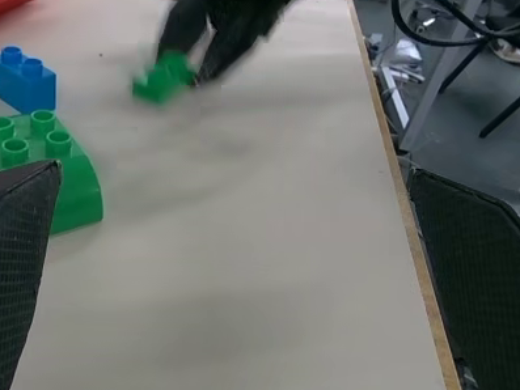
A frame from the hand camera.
What's the distance to the blue block at (x=21, y=81) from the camera position? I need it in inches. Round it.
9 inches
What's the end-to-end length of the green block at (x=169, y=76)? I need it in inches. Round it.
1 inch
How distant is the blue block at (x=21, y=81) from the green block at (x=169, y=76)? I need it in inches. Round it.
3 inches
teleop here, will the green block at (x=169, y=76) fit between the pads at 1.1 inches open? Yes or no?
Yes
